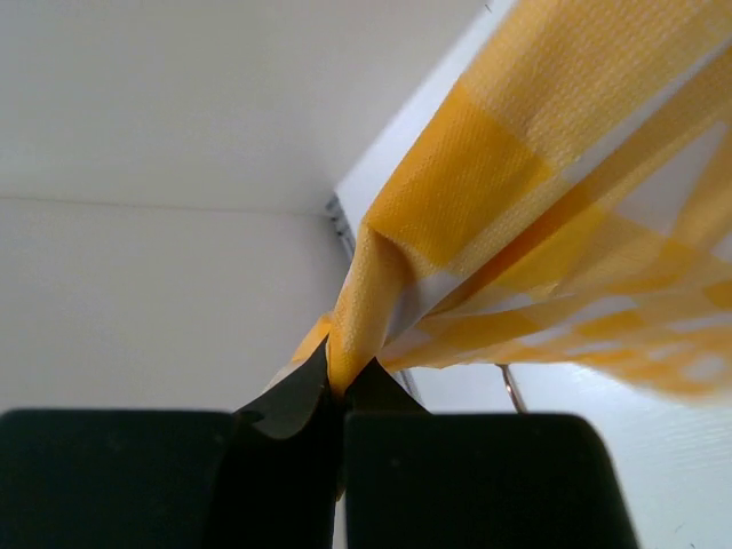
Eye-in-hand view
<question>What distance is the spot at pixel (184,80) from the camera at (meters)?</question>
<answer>About 0.459 meters</answer>
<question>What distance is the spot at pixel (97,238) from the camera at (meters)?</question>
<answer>About 0.536 meters</answer>
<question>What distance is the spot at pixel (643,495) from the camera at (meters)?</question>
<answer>About 0.415 meters</answer>
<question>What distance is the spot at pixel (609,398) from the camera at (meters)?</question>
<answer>About 0.434 meters</answer>
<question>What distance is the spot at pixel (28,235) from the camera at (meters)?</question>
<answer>About 0.493 meters</answer>
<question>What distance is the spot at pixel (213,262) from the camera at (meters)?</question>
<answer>About 0.613 meters</answer>
